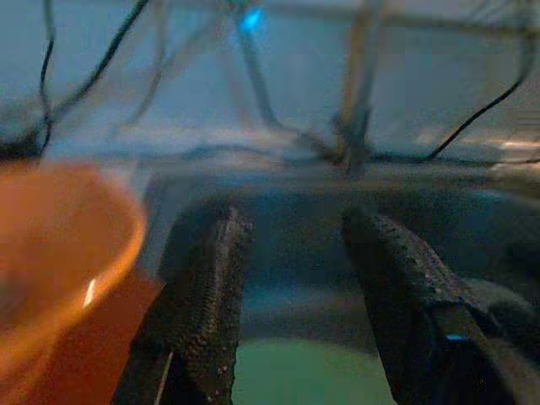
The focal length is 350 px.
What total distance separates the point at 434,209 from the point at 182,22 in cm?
39.3

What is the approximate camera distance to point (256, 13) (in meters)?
0.404

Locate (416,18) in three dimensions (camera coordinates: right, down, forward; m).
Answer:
(0.185, -0.237, 0.435)

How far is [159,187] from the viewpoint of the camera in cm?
36.2

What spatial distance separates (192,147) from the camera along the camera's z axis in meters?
0.460

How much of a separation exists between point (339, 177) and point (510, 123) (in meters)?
0.324

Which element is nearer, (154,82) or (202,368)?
(202,368)

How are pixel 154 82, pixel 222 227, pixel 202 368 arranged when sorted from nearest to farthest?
pixel 202 368 < pixel 222 227 < pixel 154 82

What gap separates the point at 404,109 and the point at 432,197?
14.1 centimetres

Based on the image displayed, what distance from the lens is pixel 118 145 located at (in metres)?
0.435

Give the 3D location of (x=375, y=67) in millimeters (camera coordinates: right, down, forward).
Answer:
(139, -185, 461)

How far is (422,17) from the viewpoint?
434 mm

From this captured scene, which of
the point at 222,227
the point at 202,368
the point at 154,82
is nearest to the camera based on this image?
the point at 202,368

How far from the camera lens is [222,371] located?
6.3 cm

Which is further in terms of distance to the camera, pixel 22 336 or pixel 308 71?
pixel 308 71

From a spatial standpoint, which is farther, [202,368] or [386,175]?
[386,175]

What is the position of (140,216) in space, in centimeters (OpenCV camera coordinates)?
(-6.2, 0.6, 16.2)

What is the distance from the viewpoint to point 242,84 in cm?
44.8

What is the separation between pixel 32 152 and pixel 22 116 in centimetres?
4.8

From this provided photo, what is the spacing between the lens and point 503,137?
1.789 feet

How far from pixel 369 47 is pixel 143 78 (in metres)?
0.291

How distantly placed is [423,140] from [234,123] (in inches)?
11.38

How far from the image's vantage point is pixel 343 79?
46.1cm
